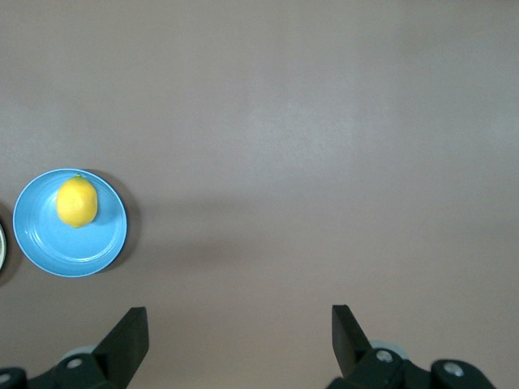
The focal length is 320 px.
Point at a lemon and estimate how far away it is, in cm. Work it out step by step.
Pixel: (76, 200)
Opposite edges: (76, 175), (76, 227)
Size in the image = 227 - 175 = 52 px
Real size ≈ 9.0 cm
Depth = focal length · real size / size in the image = 320 · 9.0 / 52 = 55.4 cm
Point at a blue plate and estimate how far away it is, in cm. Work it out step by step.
Pixel: (66, 250)
Opposite edges: (13, 222), (126, 222)
Size in the image = 126 - 13 = 113 px
Real size ≈ 19.6 cm
Depth = focal length · real size / size in the image = 320 · 19.6 / 113 = 55.5 cm
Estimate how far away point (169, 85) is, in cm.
56.8
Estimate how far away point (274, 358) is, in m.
0.628
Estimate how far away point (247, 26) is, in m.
0.563
